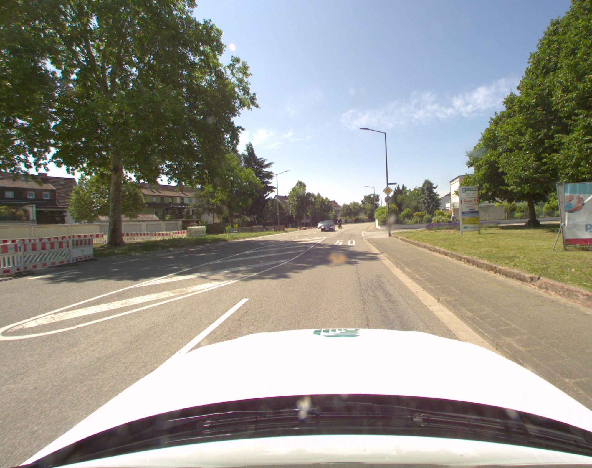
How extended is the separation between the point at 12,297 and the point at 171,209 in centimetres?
6197

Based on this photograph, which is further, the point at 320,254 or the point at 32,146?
the point at 32,146

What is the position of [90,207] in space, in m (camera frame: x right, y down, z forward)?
(-20.28, -2.75, 31.62)

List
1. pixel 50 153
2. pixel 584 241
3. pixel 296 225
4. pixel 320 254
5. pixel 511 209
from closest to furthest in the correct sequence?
1. pixel 584 241
2. pixel 320 254
3. pixel 50 153
4. pixel 511 209
5. pixel 296 225

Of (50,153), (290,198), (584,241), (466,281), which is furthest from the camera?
(290,198)

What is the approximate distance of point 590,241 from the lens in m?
7.02

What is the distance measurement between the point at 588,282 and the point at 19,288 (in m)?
12.5

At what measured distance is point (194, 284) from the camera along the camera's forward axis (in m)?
7.66

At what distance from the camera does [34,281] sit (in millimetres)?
9303

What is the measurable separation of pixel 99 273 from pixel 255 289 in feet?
21.0

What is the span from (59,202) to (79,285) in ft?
191

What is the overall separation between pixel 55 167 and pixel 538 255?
869 inches

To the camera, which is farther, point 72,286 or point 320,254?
point 320,254

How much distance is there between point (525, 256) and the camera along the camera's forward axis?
273 inches

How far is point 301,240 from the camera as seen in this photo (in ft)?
82.7

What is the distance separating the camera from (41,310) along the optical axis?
5.81 m

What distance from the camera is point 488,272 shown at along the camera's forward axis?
663cm

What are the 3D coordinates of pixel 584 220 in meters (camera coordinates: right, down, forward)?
(8.16, -0.36, 7.07)

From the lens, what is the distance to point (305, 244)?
20.2 meters

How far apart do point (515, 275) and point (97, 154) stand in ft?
61.8

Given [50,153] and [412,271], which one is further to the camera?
[50,153]

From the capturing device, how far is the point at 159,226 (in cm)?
4709

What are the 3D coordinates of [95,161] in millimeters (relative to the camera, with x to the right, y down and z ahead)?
(-10274, -3778, 16253)
